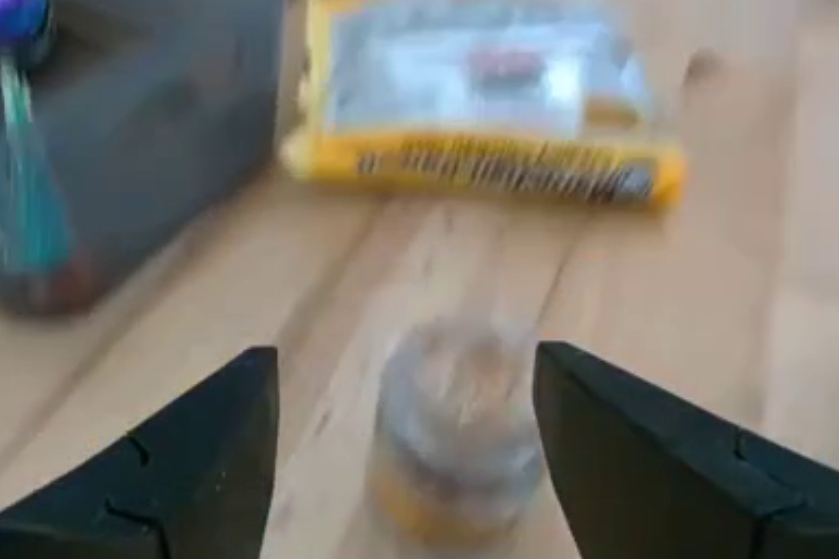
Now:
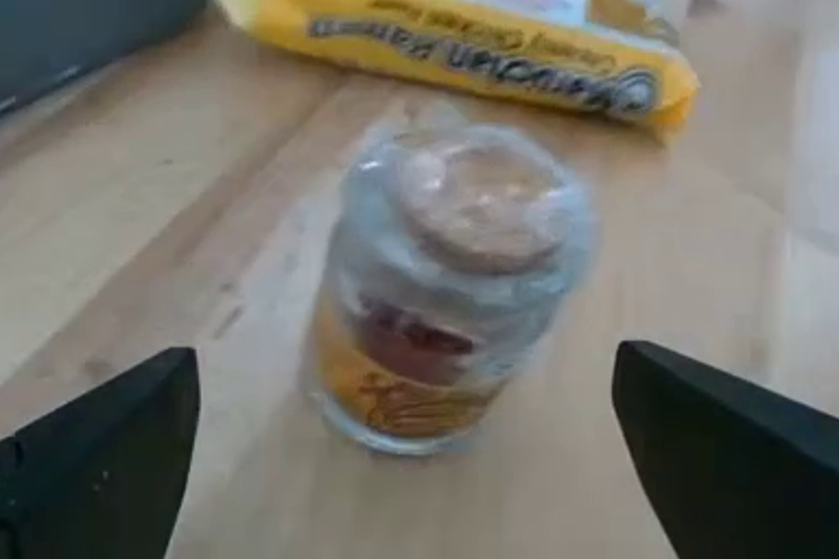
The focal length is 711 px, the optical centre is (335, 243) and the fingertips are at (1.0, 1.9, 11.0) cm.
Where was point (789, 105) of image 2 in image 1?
[783, 158]
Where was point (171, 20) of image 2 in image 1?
[243, 169]
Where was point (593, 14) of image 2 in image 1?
[589, 121]
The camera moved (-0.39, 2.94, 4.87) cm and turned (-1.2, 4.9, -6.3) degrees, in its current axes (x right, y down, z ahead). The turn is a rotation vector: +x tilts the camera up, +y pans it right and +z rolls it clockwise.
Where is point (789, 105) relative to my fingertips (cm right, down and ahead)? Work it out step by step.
Same point in image 1: (783, 158)
Lens distortion: small
With the camera's turn undone = (783, 158) rotated by (1.2, -4.9, 6.3) degrees = (710, 192)
Shift in y = 192 − 105 = 87 px
Pixels from centre = 192 − 243 = -51 px
Depth = (focal length × move down − pixels from centre × move ahead) ÷ shift = (711 × 2.94 − (-51) × 4.87) ÷ 87 = (2090.34 − (-248.37)) ÷ 87 = 2338.71 ÷ 87 = 26.9 cm
Right of the camera ≈ 17.4 cm
Down from the camera ≈ -5.3 cm
From the fingertips = (right, down, depth) − fingertips = (17.4, -5.3, 26.9) − (1.0, 1.9, 11.0) = (16.4, -7.2, 15.9) cm
Would closing now pinch that exact spot? no
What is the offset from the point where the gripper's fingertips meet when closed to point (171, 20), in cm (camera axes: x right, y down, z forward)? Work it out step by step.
Same point in image 1: (243, 169)
Lens distortion: small
With the camera's turn undone = (243, 169) rotated by (1.2, -4.9, 6.3) degrees = (190, 140)
Shift in y = 140 − 20 = 120 px
Pixels from centre = 140 − 243 = -103 px
Depth = (focal length × move down − pixels from centre × move ahead) ÷ shift = (711 × 2.94 − (-103) × 4.87) ÷ 120 = (2090.34 − (-501.61)) ÷ 120 = 2591.95 ÷ 120 = 21.6 cm
Right of the camera = (x − centre x) × depth ÷ focal length = (171 − 335) × 21.6 ÷ 711 = -5.0 cm
Down from the camera = (y − centre y) × depth ÷ focal length = (20 − 243) × 21.6 ÷ 711 = -6.8 cm
From the fingertips = (right, down, depth) − fingertips = (-5.0, -6.8, 21.6) − (1.0, 1.9, 11.0) = (-6.0, -8.7, 10.6) cm
Would closing now pinch that exact spot? no
